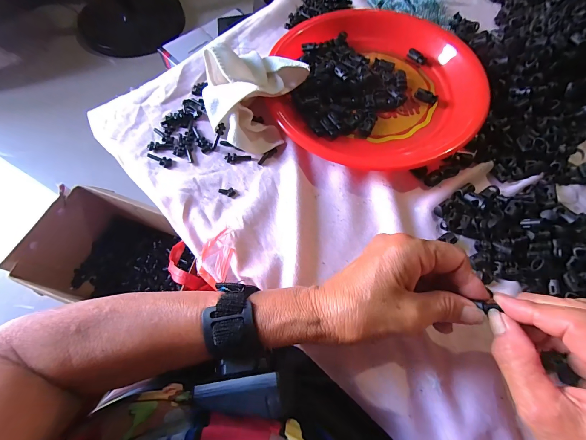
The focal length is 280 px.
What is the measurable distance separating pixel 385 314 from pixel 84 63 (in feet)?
4.593

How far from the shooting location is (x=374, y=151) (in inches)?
12.87

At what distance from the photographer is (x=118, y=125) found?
1.073 ft

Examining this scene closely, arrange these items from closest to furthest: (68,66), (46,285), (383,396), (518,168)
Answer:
1. (383,396)
2. (518,168)
3. (46,285)
4. (68,66)

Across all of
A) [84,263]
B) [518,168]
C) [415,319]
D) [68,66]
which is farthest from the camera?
[68,66]

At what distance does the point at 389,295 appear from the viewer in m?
0.187

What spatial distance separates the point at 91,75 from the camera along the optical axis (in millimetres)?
1095

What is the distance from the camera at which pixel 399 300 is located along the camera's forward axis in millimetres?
188

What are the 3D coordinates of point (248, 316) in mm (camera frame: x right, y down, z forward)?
(-30, 66, 194)

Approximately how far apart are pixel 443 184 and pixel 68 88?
132.8 centimetres

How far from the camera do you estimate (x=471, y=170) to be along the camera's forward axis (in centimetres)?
31.6

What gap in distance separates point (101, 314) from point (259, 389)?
0.123 m

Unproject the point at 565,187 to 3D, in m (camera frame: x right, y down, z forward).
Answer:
(0.307, -0.037, 0.317)

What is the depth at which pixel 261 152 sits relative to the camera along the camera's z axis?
0.322 metres

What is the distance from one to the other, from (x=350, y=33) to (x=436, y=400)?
1.419 ft

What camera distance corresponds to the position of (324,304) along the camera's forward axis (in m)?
0.193

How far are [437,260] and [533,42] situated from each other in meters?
0.337

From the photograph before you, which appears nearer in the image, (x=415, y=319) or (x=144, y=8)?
(x=415, y=319)

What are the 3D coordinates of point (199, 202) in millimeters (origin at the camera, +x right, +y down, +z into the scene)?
(-99, -18, 296)

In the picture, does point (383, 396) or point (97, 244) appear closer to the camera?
point (383, 396)

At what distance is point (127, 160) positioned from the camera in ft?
1.038

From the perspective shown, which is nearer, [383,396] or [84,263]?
[383,396]

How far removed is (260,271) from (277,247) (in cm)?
3.0
